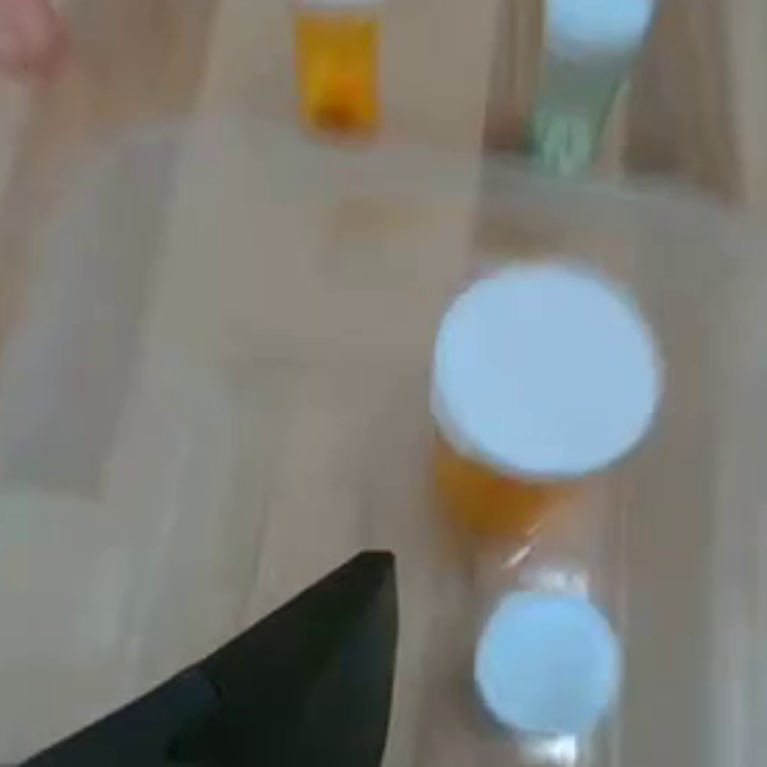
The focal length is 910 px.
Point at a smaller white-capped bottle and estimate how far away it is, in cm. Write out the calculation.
Pixel: (548, 662)
Edges: (548, 589), (548, 737)
Span in the image = 737 - 589 = 148 px
Real span ~ 2.5 cm
Distance = focal length * real span / span in the image = 910 * 2.5 / 148 = 15.4 cm
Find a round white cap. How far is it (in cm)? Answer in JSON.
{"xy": [542, 400], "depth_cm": 17.0}
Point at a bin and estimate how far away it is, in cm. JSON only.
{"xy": [754, 285], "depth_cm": 26.8}
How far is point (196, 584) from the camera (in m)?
0.221
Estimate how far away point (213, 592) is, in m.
0.221
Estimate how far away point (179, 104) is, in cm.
26.6
